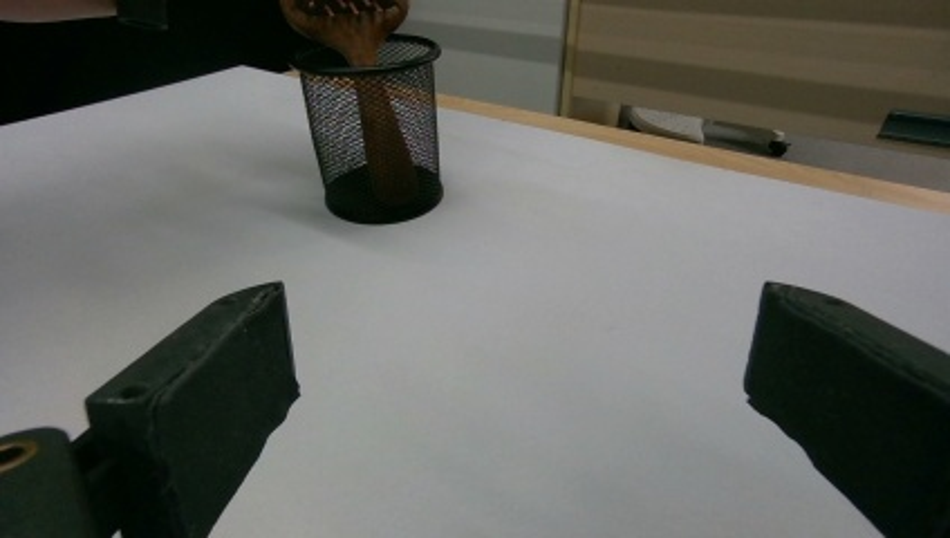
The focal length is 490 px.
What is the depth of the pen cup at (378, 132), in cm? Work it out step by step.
True size ≈ 9.3 cm
Opposite edges: (368, 68), (393, 221)
Apparent size = √((393 − 368)² + (221 − 68)²) = 155 px
Distance from the camera = focal length × true size ÷ apparent size = 490 × 9.3 ÷ 155 = 29.4 cm
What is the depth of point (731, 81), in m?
1.253
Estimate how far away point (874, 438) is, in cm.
7.0
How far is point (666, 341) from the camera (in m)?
0.229
